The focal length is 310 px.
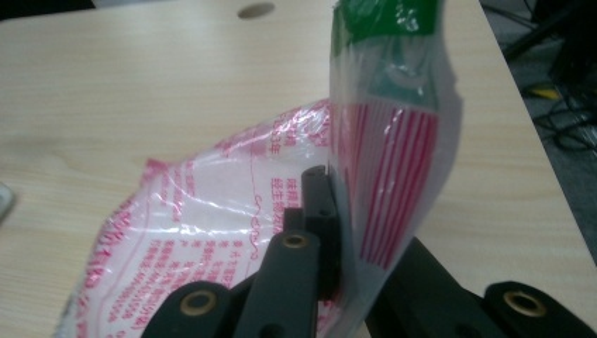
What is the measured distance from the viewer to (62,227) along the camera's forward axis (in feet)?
0.66

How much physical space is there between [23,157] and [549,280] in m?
0.38

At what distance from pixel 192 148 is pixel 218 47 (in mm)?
163

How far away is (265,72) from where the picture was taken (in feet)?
0.94

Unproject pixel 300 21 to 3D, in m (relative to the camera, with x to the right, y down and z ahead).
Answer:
(0.003, -0.166, 0.345)

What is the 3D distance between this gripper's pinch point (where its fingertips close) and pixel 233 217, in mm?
74

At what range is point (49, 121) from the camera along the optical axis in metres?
0.30

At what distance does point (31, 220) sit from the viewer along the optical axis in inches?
8.38

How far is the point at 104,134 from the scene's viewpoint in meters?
0.27

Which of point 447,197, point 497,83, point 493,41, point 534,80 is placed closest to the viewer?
point 447,197

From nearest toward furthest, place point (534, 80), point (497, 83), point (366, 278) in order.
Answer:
point (366, 278)
point (497, 83)
point (534, 80)

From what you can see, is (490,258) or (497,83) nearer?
(490,258)

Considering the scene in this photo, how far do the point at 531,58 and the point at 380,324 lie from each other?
1.85 metres

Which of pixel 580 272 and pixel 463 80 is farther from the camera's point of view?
pixel 463 80

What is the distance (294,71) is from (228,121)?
0.263 feet

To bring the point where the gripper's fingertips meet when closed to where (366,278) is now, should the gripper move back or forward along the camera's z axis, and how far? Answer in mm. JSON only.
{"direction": "back", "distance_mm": 43}

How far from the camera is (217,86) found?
0.28 meters

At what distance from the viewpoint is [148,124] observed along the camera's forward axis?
0.27 meters

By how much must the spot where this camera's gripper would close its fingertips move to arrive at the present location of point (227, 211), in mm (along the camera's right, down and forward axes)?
(-48, 17, 58)

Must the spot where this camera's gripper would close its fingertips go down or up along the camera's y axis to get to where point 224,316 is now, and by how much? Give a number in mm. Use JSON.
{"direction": "down", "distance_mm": 19}

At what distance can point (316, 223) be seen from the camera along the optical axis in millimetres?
78

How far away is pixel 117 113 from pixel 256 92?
13.8 cm

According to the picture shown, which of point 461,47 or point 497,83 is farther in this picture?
point 461,47

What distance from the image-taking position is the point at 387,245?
0.232 ft

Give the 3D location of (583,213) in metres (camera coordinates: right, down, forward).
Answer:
(0.870, 0.136, 0.927)

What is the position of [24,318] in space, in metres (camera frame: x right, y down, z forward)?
(-0.146, 0.080, 0.163)

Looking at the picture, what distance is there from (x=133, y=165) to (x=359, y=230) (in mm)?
211
